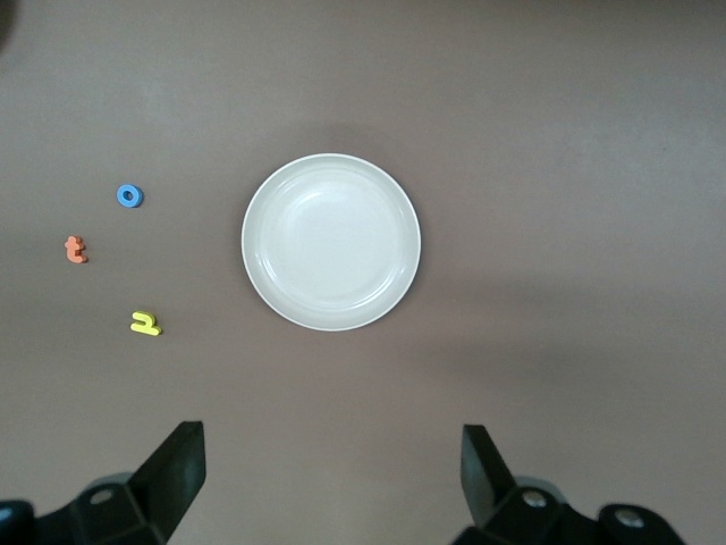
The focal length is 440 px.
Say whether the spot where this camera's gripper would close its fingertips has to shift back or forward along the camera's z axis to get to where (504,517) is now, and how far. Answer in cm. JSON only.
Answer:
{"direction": "back", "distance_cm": 6.5}

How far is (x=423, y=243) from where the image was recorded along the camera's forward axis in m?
0.510

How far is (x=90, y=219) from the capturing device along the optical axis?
504 millimetres

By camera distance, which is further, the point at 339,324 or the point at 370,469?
the point at 370,469

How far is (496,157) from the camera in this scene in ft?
1.607

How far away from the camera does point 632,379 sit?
546 millimetres

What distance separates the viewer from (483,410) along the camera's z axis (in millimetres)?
554

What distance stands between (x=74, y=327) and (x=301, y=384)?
0.285 m

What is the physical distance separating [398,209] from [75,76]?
38.0 cm

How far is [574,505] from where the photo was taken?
0.581 m

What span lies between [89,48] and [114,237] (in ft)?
0.670

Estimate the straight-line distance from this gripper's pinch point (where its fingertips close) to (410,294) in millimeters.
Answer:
366

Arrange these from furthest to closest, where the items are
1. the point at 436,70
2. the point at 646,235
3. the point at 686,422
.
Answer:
the point at 686,422 > the point at 646,235 > the point at 436,70

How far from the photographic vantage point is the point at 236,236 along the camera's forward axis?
50.8cm

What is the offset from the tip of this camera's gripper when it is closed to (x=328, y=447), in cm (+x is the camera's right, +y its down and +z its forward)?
(-3.8, 16.4, 40.1)

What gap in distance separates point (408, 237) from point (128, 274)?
1.091ft

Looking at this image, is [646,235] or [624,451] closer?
[646,235]

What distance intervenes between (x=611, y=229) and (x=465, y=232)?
17.1cm

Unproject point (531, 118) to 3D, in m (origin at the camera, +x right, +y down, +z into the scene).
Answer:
(0.182, -0.172, 0.481)

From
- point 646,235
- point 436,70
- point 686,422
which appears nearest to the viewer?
point 436,70

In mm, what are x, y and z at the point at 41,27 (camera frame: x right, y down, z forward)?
(-344, -261, 462)

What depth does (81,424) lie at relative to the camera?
0.558 meters

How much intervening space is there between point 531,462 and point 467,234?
0.313m

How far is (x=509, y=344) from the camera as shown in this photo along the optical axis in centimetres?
53.6

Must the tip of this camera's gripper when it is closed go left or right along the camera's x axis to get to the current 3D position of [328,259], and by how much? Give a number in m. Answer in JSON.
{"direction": "left", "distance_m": 0.033}

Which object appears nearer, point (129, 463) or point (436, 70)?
point (436, 70)

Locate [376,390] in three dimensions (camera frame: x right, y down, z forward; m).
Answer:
(0.013, 0.144, 0.548)
